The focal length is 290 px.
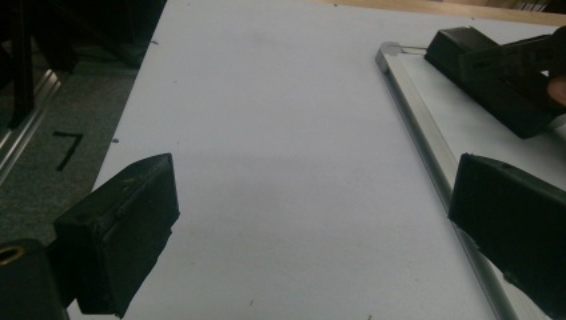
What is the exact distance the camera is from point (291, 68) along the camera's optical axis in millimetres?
266

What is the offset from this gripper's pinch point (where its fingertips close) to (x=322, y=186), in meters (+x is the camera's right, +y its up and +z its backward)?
(0.015, -0.010, -0.073)

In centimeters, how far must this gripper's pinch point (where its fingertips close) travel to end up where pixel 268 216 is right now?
6.3

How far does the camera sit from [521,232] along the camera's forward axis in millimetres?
72

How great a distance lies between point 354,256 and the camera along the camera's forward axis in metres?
0.16

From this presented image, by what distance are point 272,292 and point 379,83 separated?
20.8cm

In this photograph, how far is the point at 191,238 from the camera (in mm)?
153

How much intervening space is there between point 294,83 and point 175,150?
0.12m

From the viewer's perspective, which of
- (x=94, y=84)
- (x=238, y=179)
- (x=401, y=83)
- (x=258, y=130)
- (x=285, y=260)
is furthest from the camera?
(x=94, y=84)

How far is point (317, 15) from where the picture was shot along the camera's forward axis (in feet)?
1.13

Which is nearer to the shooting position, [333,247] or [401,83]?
[333,247]

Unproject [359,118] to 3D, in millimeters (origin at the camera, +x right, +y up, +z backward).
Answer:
(63, 33, -233)

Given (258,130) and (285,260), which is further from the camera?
(258,130)

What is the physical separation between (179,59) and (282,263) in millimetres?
198

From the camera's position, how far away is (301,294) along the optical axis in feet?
0.47

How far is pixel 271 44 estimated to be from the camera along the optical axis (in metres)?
0.29

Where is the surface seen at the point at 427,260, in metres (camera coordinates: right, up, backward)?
(0.082, -0.057, -0.161)

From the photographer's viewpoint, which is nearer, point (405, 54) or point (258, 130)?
point (258, 130)

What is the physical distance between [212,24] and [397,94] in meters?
0.20

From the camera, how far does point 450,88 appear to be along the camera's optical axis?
0.866 feet

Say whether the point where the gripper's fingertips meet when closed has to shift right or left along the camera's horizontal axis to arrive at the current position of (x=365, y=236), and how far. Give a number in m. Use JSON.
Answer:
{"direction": "right", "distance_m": 0.037}

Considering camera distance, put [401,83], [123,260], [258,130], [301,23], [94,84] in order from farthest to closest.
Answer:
1. [94,84]
2. [301,23]
3. [401,83]
4. [258,130]
5. [123,260]

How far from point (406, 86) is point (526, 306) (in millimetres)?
175

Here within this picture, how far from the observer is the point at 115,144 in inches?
7.39

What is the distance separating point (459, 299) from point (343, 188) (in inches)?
3.32

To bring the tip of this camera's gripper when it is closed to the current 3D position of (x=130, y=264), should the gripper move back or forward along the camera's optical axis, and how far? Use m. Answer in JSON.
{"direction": "back", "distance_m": 0.047}

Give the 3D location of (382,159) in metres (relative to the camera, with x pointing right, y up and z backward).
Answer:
(0.072, 0.000, -0.207)
